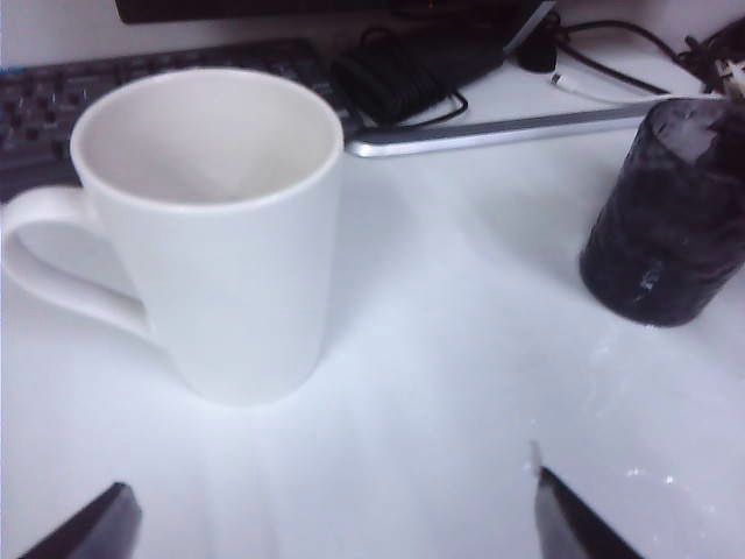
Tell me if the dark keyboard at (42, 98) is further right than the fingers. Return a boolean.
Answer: False
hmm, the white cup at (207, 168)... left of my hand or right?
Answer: Left.
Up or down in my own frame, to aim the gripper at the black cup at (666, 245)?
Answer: Down.
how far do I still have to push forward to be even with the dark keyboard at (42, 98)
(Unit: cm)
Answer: 29.9 cm.
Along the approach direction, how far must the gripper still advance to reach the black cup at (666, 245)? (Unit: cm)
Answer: 16.4 cm.
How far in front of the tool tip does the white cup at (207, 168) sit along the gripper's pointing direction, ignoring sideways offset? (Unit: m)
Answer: 0.150 m.
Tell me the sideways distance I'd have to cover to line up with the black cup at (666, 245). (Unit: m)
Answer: 0.142 m to the right.
